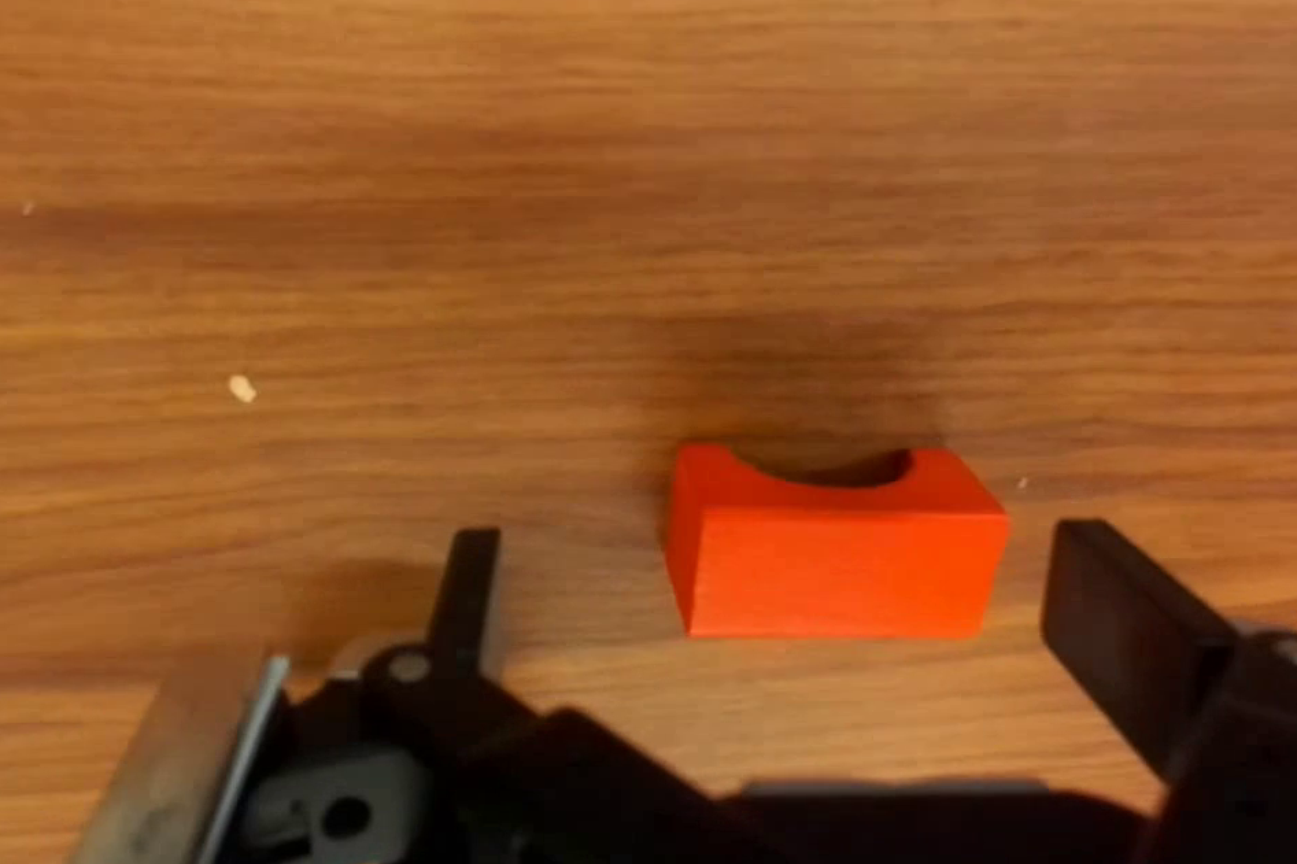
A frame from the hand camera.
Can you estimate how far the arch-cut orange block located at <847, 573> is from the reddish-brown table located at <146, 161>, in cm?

Approximately 14.4 cm.

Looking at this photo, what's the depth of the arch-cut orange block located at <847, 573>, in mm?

Depth: 185 mm.

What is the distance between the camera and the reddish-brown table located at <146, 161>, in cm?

The camera is 17.5 cm from the reddish-brown table located at <146, 161>.

